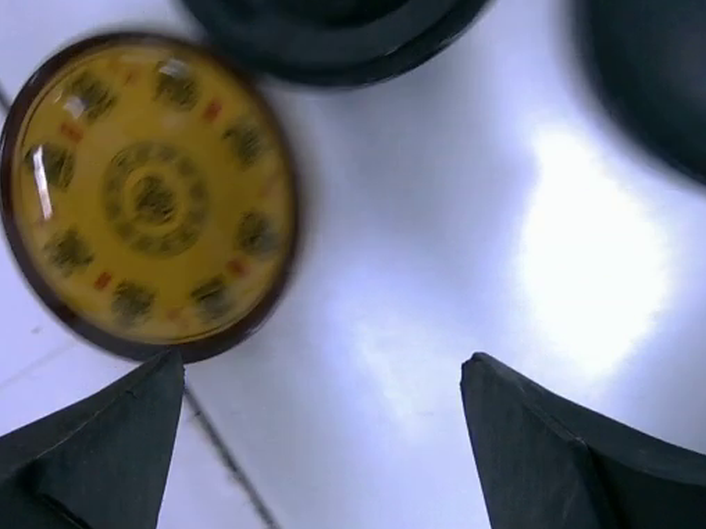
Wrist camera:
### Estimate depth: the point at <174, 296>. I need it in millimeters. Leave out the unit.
270

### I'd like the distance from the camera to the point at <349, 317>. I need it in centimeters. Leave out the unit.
26.0

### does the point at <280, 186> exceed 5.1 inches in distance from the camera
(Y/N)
Y

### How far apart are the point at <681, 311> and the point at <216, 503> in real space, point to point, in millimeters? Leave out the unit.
250

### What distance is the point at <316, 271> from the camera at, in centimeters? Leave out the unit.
25.8

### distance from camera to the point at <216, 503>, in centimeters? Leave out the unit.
29.6

